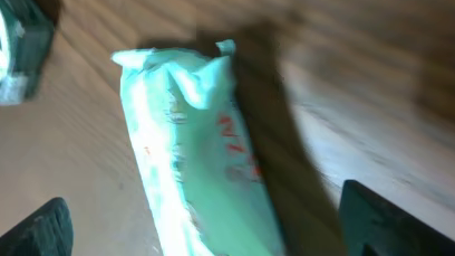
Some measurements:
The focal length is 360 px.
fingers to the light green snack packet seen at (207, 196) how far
That's about 1.4 in.
